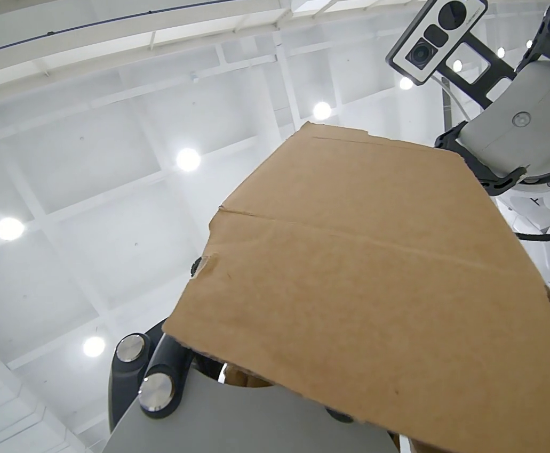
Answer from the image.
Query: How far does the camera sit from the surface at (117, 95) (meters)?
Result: 3.094 meters
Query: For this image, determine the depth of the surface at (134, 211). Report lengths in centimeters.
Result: 364.2 centimeters
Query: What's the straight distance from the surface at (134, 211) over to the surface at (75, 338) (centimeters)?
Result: 237.0 centimeters
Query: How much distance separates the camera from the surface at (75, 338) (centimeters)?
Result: 396.6 centimeters
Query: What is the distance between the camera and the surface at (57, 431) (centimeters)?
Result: 380.1 centimeters
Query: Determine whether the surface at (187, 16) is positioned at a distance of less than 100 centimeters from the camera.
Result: No
